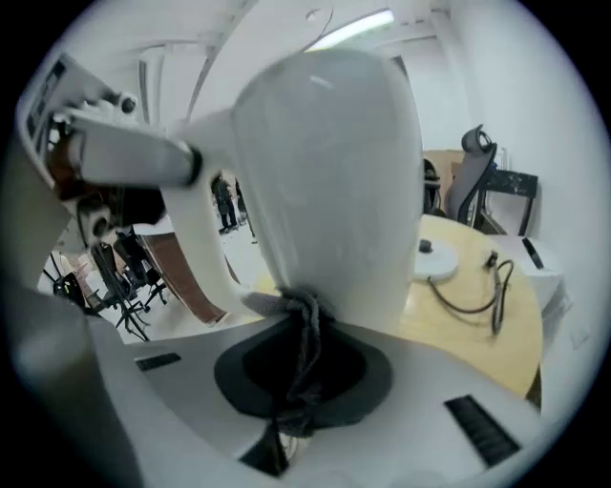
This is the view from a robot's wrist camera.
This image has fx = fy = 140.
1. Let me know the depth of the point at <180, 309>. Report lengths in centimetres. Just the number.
119.5
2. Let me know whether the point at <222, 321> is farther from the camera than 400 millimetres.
Yes.
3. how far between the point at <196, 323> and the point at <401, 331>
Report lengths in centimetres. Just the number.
157.7
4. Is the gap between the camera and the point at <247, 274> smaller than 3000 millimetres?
Yes.
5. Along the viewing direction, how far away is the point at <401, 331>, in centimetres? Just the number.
14.6
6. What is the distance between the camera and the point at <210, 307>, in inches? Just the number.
31.9
